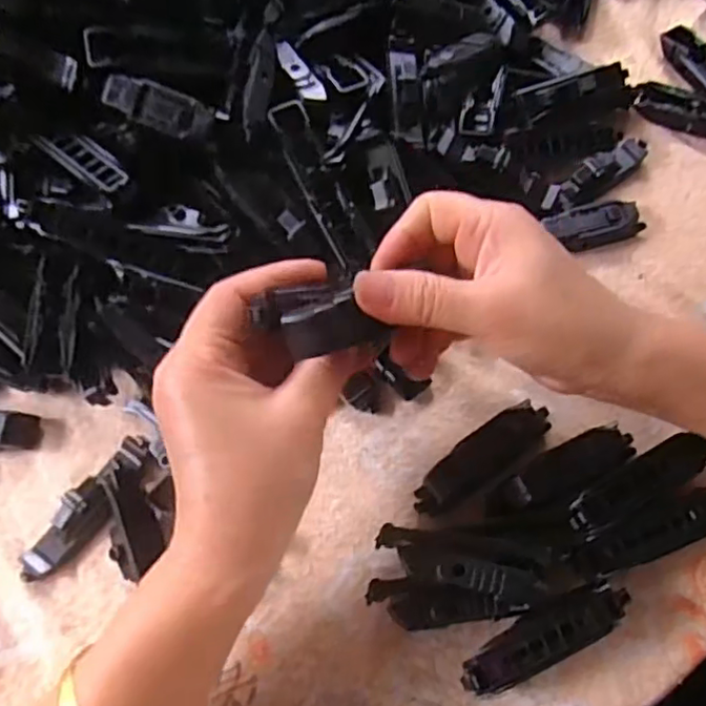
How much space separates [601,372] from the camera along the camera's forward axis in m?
0.234

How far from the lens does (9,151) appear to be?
36.7cm

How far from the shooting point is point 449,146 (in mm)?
349

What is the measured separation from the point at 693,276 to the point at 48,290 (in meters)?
0.341

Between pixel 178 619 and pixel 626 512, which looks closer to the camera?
pixel 178 619

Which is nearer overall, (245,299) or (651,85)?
(245,299)

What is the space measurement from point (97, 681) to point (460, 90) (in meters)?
0.329

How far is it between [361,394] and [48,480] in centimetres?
16.6

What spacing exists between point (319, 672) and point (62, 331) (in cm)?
21.1

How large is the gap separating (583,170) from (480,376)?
0.133 metres

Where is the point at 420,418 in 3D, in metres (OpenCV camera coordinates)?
(0.038, 0.035, 0.331)

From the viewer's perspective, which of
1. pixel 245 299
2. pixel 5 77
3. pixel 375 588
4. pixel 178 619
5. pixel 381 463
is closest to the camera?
pixel 178 619

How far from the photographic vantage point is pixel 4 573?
344mm

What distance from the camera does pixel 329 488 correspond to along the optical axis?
32.6cm

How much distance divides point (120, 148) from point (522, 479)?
265 millimetres

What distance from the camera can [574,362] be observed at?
9.13 inches

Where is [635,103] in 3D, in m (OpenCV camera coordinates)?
(0.175, -0.153, 0.369)

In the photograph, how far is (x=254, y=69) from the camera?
0.352m

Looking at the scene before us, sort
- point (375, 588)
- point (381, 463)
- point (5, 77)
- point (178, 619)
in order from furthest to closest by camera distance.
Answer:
point (5, 77) > point (381, 463) > point (375, 588) > point (178, 619)

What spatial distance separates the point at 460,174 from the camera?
348mm

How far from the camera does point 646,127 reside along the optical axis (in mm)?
365

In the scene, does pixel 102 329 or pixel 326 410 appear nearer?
pixel 326 410

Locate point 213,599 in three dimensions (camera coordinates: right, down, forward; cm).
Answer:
(-4.7, 8.9, 23.5)
